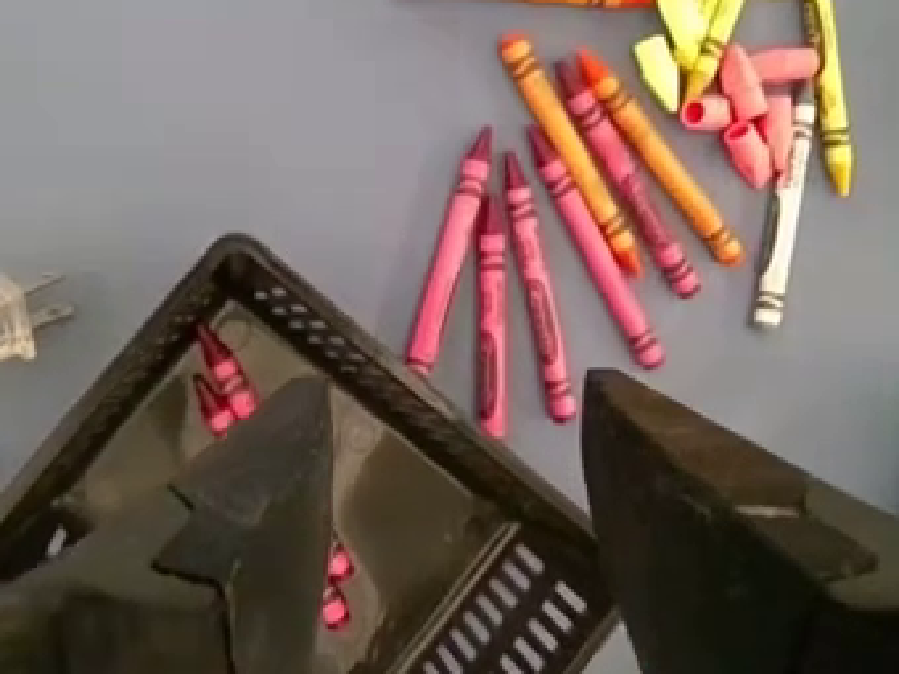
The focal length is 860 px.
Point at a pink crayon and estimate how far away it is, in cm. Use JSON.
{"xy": [553, 175], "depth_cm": 28.2}
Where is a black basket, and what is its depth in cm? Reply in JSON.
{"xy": [448, 667], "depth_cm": 27.1}
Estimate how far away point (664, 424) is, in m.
0.087
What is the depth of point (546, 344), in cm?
28.5
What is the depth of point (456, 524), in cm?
28.5
